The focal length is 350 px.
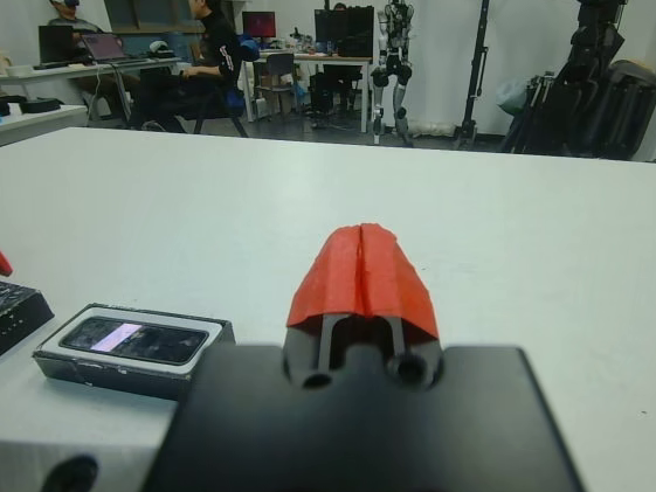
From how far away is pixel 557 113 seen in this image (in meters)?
1.633

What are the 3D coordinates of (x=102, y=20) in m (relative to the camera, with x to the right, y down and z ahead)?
(-2.002, -2.006, 3.342)

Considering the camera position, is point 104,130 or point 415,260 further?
point 104,130

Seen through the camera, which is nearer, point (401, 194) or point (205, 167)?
point (401, 194)

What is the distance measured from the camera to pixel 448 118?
3.271 metres

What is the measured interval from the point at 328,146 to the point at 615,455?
1.953 feet

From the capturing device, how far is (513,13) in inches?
109.56

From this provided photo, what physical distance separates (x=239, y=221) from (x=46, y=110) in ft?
3.607

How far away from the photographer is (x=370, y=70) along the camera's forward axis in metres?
3.253

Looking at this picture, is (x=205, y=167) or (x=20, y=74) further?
(x=20, y=74)

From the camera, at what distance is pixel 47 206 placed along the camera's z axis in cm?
46.4

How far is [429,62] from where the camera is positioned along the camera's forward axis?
313.7cm

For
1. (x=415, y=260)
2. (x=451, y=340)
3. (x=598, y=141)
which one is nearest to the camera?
(x=451, y=340)

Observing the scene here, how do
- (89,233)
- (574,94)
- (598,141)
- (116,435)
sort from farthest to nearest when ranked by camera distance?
(598,141) → (574,94) → (89,233) → (116,435)

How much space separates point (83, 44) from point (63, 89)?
1.193ft

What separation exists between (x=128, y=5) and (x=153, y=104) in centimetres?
168.5

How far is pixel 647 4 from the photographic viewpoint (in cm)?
240.6

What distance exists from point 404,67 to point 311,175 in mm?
2712

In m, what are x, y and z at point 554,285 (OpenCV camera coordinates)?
(0.192, 0.034, 0.280)

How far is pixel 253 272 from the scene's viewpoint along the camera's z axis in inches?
12.42

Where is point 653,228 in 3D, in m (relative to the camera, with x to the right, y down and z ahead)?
(0.361, -0.020, 0.357)

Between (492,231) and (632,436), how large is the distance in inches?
9.05

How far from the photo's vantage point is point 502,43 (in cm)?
289.4
